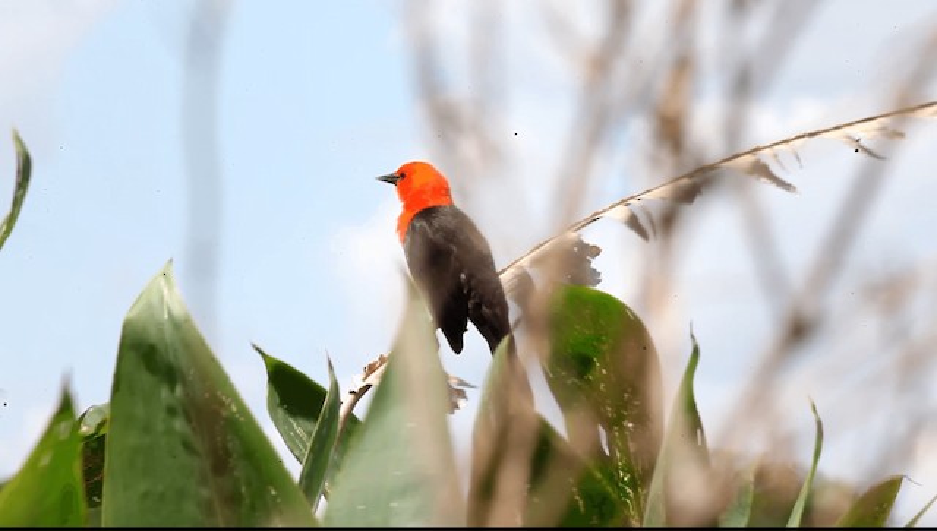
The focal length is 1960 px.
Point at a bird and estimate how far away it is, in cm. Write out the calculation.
Position in the image: (448, 258)
Edge pixels: (404, 164), (492, 354)
Size in pixels = √((492 - 404)² + (354 - 164)²) = 209 px
Real size ≈ 16.0 cm
Distance = focal length · real size / size in pixels = 1960 · 16.0 / 209 = 150.0 cm
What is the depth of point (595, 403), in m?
0.757
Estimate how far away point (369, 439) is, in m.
0.664
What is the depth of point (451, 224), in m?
1.560
